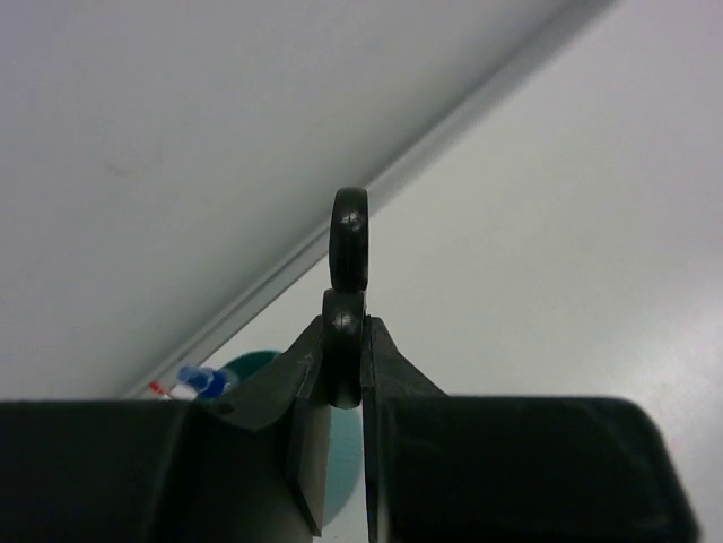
Q: Tell which is farther away: pixel [533, 330] or pixel [262, 261].
A: pixel [262, 261]
Q: Need to know how much deeper pixel [215, 186] is than pixel [680, 226]. [mm]
A: 86 mm
Q: Tell me the distance from the viewpoint to pixel [63, 167]. [mm]
A: 390 mm
Q: Camera-to-pixel [305, 71] range, in mm?
A: 461 mm
Q: How far does pixel [621, 200] lie from the point of view of this shot, in mm?
A: 430 mm
Q: What is the direct line distance between pixel [63, 167] and pixel [621, 200], in mm?
A: 524 mm
